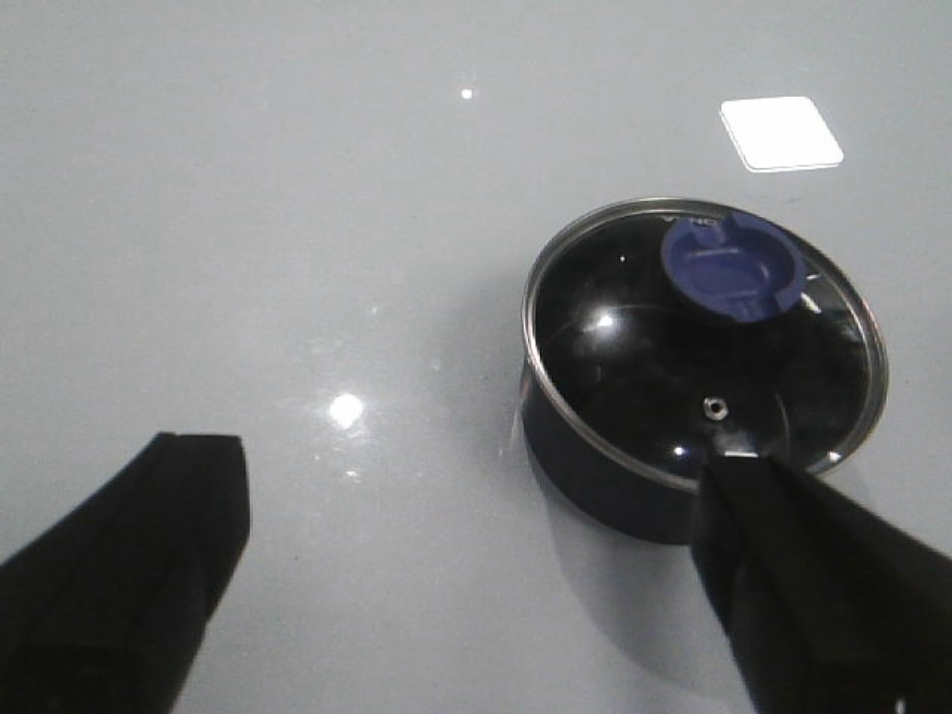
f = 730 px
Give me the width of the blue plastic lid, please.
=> ~5.9 centimetres.
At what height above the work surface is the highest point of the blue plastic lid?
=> ~14.0 centimetres.
